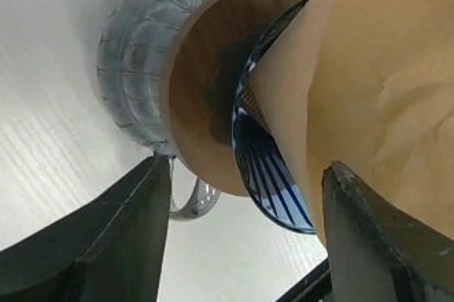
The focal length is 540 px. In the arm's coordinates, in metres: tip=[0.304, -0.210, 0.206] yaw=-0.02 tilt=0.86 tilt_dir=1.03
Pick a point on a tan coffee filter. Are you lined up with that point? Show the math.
Tan coffee filter: pixel (377, 81)
Where the gripper would land if lowered vertically: (86, 97)
Gap right in the image ~ 0.050 m
Gap up in the image ~ 0.023 m
Image right, in the arm's axes = (cos(yaw), sin(yaw)) = (cos(-0.02), sin(-0.02)) = (1.000, -0.020)
Image up, in the arm's axes = (-sin(yaw), cos(yaw)) = (0.020, 1.000)
Move = gap right * image right + gap up * image up = 0.050 * (1.000, -0.020) + 0.023 * (0.020, 1.000) = (0.050, 0.022) m
Goal = tip + move = (0.304, -0.210) + (0.050, 0.022) = (0.354, -0.188) m
Distance to move = sqrt(0.050**2 + 0.022**2) = 0.055 m
Lined up (within 0.02 m)? 0.055 >= 0.02, so no
